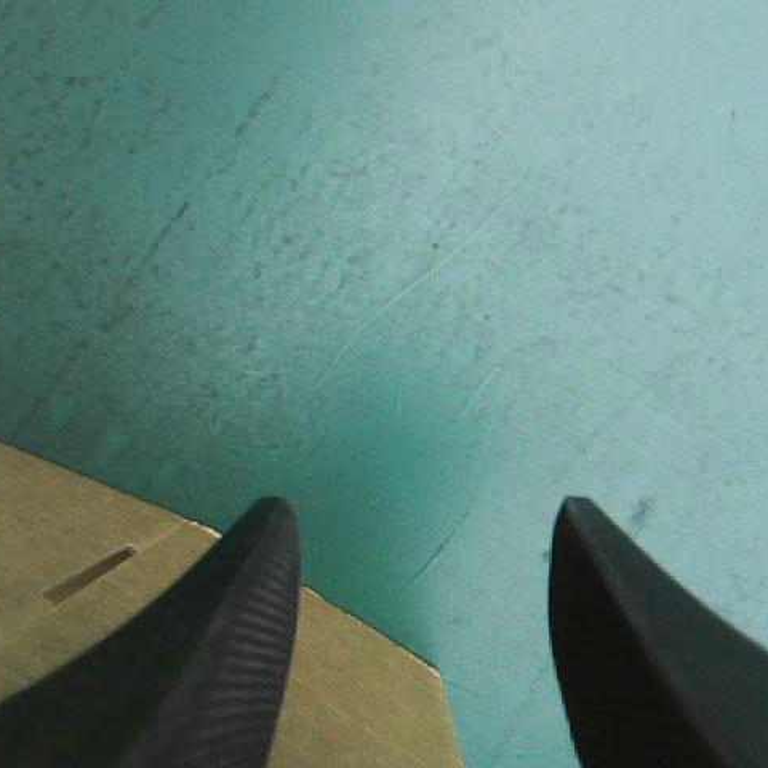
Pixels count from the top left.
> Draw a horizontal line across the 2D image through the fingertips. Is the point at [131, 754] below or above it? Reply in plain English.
In the 2D image, the point at [131, 754] is below the fingertips.
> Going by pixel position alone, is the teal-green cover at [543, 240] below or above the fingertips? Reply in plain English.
In the photo, the teal-green cover at [543, 240] is above the fingertips.
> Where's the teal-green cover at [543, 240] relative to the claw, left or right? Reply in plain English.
From what I can see, right.
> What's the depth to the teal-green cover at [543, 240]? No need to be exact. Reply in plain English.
About 28 centimetres from the camera.
